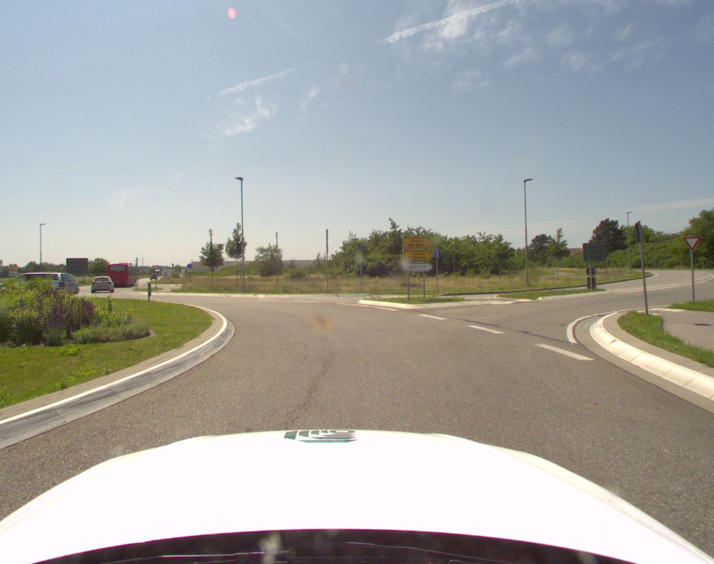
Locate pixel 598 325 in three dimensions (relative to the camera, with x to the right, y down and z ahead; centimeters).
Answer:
(571, 102, 1118)

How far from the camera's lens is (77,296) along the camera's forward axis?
27.6ft

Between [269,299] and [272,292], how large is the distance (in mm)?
7857

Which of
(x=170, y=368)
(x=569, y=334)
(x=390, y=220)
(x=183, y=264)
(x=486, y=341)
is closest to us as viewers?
(x=170, y=368)

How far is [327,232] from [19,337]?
778 inches

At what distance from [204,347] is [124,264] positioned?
57266mm

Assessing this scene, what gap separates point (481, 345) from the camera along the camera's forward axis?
8985mm

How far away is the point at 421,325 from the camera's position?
12176 millimetres

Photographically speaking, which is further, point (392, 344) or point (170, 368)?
point (392, 344)

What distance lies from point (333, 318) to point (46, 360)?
8.22 m

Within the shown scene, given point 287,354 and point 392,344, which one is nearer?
point 287,354

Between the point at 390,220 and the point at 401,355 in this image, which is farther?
the point at 390,220

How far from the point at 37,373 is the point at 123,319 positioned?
8.19ft

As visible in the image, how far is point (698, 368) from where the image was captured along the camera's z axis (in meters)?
6.47

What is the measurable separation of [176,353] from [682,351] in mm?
8277

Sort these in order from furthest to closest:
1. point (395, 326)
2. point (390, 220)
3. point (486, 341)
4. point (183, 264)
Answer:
point (183, 264), point (390, 220), point (395, 326), point (486, 341)

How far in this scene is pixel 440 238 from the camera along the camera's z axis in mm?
70096

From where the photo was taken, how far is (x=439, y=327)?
38.0 ft

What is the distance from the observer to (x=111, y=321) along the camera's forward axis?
8262mm

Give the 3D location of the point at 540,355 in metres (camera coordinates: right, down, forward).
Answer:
(3.09, 1.24, 7.93)

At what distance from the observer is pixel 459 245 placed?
68983mm

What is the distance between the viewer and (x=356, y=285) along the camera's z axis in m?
34.9

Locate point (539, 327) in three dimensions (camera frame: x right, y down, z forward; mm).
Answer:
(4656, 1139, 11911)
